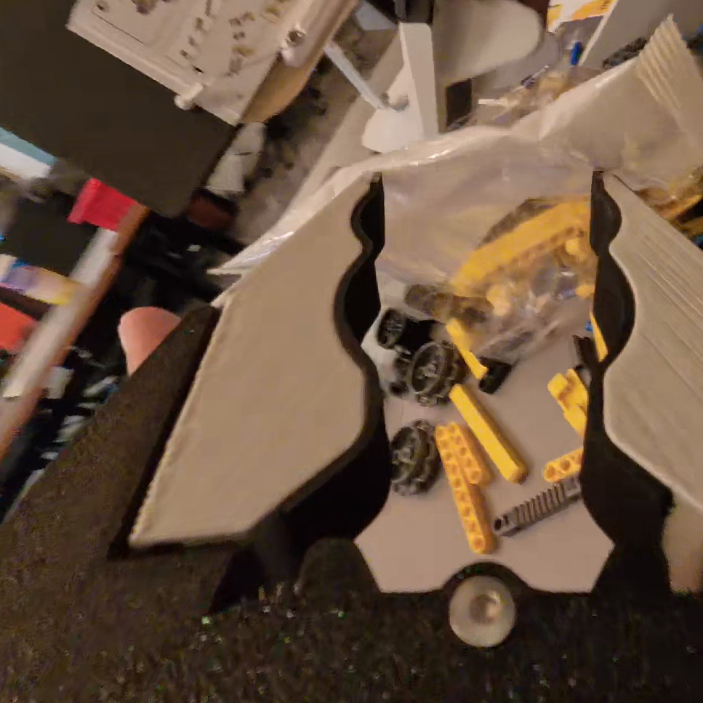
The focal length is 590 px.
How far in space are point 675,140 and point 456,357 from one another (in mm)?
215

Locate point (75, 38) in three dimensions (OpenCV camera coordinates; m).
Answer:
(-0.184, -0.217, 0.421)

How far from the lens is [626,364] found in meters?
0.077

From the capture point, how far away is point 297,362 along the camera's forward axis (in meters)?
0.088

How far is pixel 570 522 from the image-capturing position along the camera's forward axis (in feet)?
0.791

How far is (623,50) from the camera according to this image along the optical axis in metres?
0.303

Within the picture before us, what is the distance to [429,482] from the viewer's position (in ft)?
1.068

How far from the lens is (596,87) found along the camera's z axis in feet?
0.388

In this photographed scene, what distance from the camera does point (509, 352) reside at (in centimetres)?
29.3

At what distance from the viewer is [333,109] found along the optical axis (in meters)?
3.434

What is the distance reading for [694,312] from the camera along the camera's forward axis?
0.268ft

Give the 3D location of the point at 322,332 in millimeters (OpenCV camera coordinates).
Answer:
(-3, -3, 91)

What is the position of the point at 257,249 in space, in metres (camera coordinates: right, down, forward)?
(-0.033, -0.039, 0.227)
